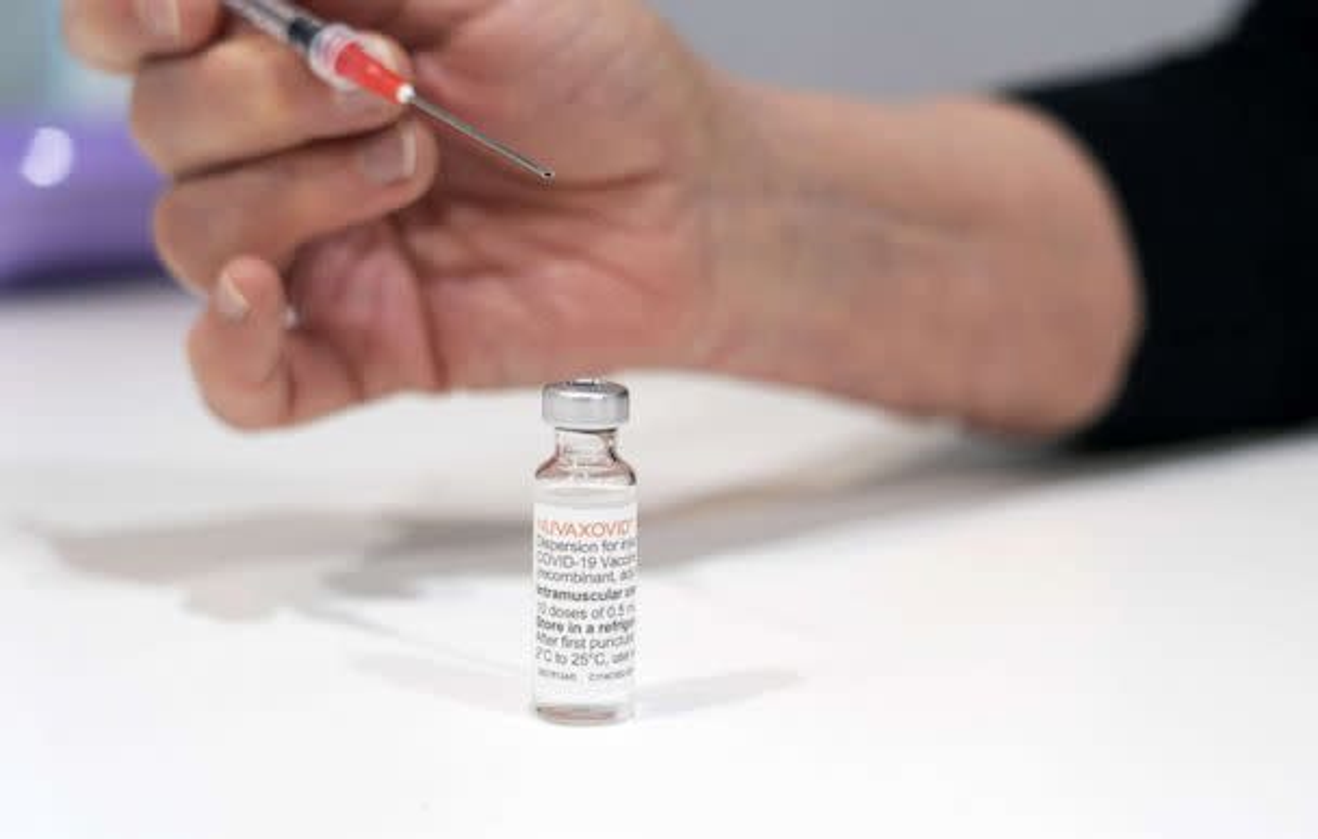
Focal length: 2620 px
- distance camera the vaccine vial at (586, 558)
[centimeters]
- about 37.8 cm
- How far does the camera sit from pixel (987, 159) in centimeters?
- about 56.8 cm
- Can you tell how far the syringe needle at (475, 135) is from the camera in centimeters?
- about 39.4 cm
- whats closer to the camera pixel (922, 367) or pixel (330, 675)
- pixel (330, 675)
